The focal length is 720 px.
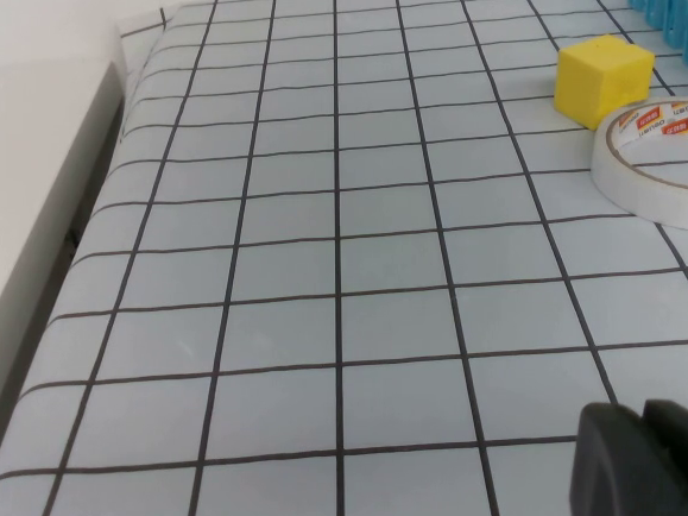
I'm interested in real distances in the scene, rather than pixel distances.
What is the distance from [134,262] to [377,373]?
13.8cm

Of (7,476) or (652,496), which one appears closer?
(652,496)

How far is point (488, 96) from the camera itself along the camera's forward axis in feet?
1.463

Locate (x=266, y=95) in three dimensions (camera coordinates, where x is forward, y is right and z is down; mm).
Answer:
(475, -50, -106)

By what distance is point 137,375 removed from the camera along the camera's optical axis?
0.950 ft

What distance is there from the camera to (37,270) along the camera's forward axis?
0.446 meters

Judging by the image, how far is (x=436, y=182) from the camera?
1.237 ft

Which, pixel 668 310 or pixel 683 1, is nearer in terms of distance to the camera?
pixel 668 310

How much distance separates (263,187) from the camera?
38.9 centimetres

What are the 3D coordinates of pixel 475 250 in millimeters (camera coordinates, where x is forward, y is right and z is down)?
(330, 61, -4)

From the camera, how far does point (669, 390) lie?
259mm

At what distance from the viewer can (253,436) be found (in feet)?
0.854

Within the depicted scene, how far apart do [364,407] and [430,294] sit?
2.63 inches

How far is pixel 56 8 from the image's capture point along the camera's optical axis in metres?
0.635

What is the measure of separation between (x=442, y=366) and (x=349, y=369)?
0.118ft

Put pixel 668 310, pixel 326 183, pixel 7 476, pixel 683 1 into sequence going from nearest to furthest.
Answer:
pixel 7 476
pixel 668 310
pixel 326 183
pixel 683 1

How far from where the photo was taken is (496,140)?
15.93 inches

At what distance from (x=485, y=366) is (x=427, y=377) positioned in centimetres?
2.3

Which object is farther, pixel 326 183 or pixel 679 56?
pixel 679 56

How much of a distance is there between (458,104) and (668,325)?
20.8 cm

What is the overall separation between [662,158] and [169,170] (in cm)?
26.5

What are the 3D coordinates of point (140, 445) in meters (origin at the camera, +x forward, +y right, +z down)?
(0.263, -0.073, 0.068)

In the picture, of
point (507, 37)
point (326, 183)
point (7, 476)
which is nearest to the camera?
point (7, 476)
